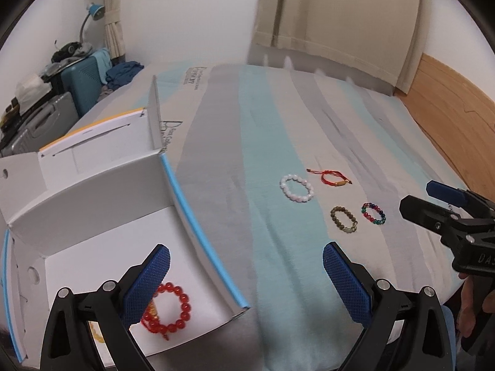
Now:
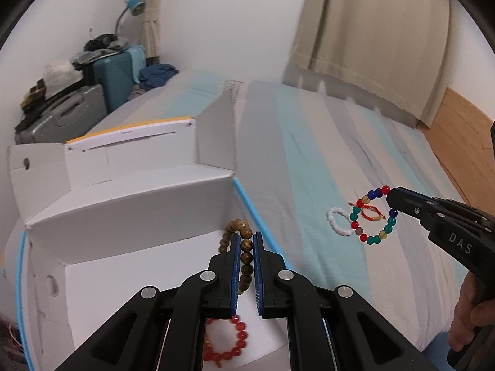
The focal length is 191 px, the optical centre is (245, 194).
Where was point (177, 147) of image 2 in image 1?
[133, 137]
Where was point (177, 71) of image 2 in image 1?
[142, 67]
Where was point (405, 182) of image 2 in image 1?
[379, 147]
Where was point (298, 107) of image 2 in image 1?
[262, 84]
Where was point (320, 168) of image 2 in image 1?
[277, 138]
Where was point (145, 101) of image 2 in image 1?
[112, 100]
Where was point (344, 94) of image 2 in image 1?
[312, 67]
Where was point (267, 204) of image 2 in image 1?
[215, 178]
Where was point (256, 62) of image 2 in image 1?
[219, 47]
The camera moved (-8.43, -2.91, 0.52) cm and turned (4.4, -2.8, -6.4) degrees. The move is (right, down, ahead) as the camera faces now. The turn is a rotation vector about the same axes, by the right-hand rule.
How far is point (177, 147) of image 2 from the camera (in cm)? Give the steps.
In image 1: (133, 137)
Lens distortion: too large to triangulate
Depth by eye ≈ 42.2 cm
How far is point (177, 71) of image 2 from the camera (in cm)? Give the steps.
In image 1: (142, 67)
Lens distortion: too large to triangulate
Depth by eye ≈ 93.7 cm
